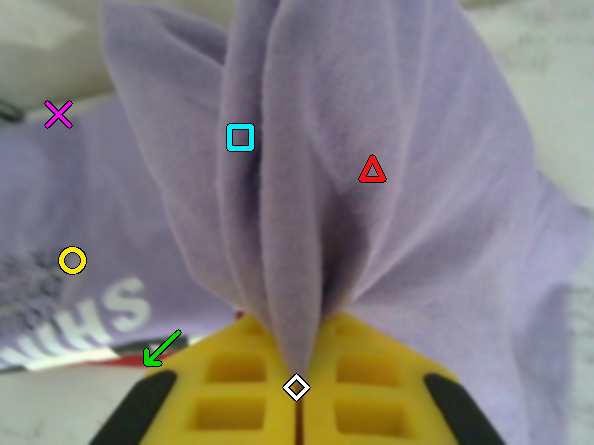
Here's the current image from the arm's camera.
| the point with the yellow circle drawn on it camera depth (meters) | 0.250 |
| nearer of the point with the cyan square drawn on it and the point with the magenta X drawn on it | point with the cyan square drawn on it |
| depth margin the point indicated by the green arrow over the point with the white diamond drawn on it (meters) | 0.236 |
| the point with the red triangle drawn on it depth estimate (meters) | 0.076 |
